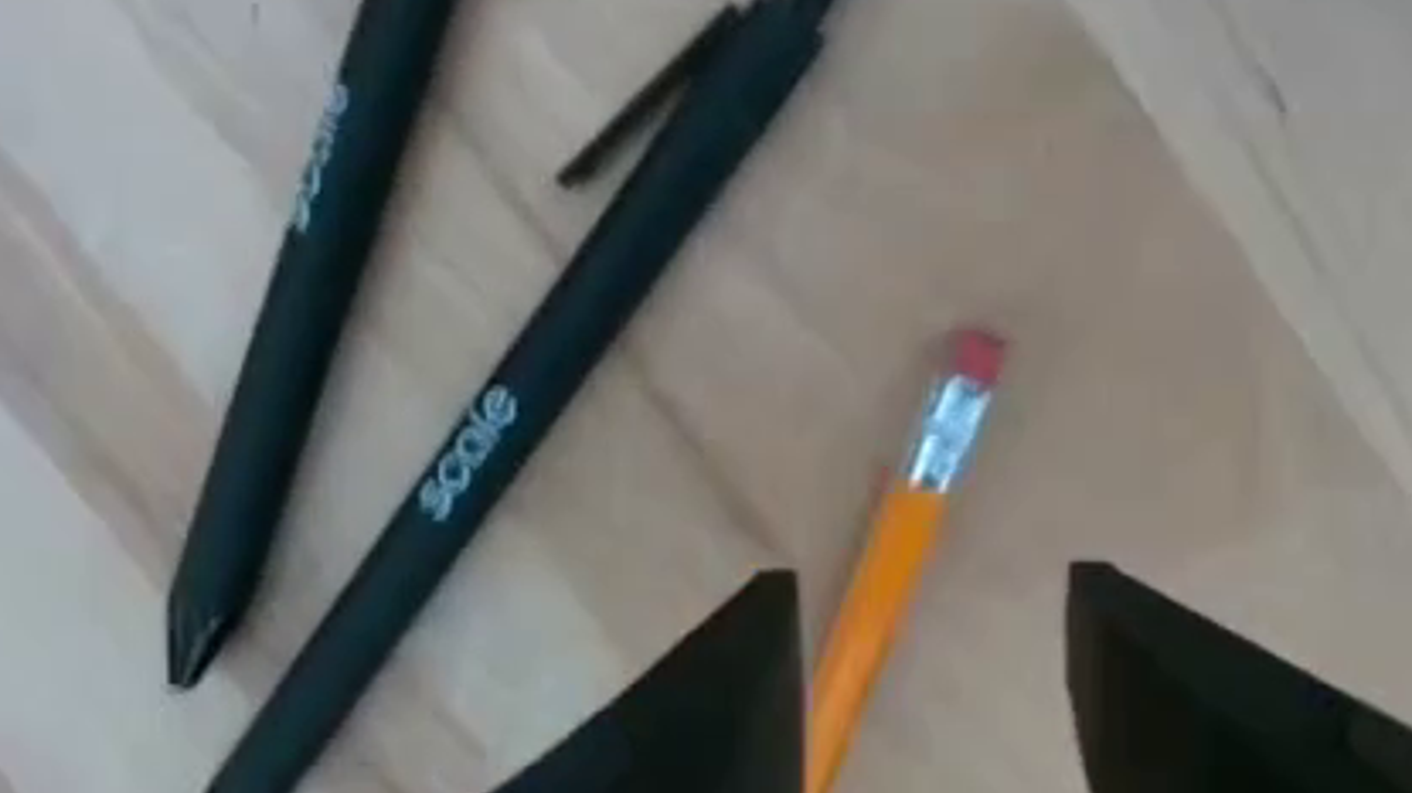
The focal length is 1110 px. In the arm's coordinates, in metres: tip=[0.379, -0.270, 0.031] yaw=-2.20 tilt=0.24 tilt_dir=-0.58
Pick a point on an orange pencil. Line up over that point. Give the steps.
Orange pencil: pixel (903, 542)
Going straight down, the gripper lands at: (912, 558)
Offset right in the picture: about -0.002 m
Offset up in the picture: about 0.002 m
Picture right, in the arm's axes = (cos(yaw), sin(yaw)) = (cos(-2.20), sin(-2.20)) = (-0.589, -0.808)
Picture up, in the arm's axes = (-sin(yaw), cos(yaw)) = (0.808, -0.589)
Move = offset right * picture right + offset up * picture up = -0.002 * (-0.589, -0.808) + 0.002 * (0.808, -0.589) = (0.003, 0.000) m
Target = tip + move = (0.379, -0.270) + (0.003, 0.000) = (0.382, -0.270) m
Length of the move = sqrt(0.003^2 + 0.000^2) = 0.003 m
Lined up before moving (within 0.02 m)? 0.003 < 0.02, so yes
